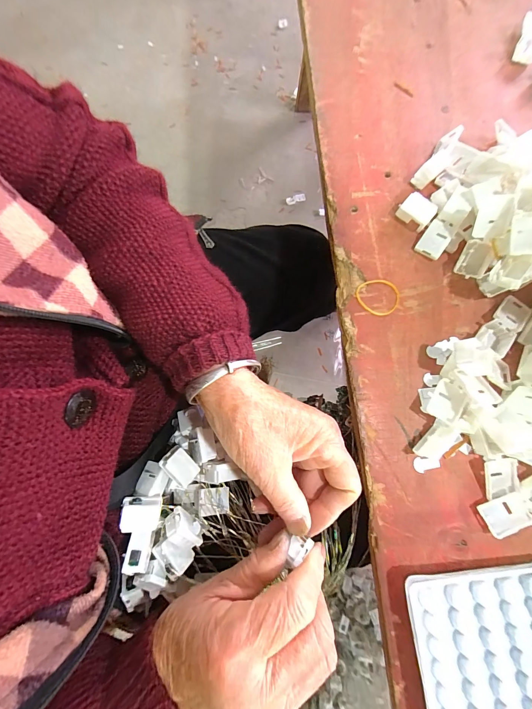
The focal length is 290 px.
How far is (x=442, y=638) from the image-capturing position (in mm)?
181

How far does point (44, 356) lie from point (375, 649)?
73.7 centimetres

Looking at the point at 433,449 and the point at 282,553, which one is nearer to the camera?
the point at 282,553

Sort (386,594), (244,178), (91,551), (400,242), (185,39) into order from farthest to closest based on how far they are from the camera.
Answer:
(185,39) → (244,178) → (400,242) → (386,594) → (91,551)

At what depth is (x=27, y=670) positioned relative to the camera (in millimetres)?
116

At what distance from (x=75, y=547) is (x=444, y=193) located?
13.49 inches

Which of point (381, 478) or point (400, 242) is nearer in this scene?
point (381, 478)

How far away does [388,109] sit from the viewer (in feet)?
0.86

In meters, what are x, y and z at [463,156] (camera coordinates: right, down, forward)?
(0.159, -0.161, 0.239)

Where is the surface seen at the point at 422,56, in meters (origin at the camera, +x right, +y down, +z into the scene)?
(0.149, -0.287, 0.277)

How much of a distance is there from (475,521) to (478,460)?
38mm

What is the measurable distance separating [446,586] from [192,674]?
0.15 m

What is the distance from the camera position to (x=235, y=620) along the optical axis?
0.16 metres

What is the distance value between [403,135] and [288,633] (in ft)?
1.21

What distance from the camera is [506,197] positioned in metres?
0.20

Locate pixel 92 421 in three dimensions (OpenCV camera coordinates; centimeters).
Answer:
(-10.6, 4.0, 17.6)

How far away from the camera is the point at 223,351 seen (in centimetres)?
18.5

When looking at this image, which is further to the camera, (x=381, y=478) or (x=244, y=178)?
(x=244, y=178)

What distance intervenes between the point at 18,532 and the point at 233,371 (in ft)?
0.42

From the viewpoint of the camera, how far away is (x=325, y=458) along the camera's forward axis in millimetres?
189

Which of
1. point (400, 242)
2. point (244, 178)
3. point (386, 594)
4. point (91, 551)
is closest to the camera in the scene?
point (91, 551)

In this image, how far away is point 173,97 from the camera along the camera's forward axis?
0.93m

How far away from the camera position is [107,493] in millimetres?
182
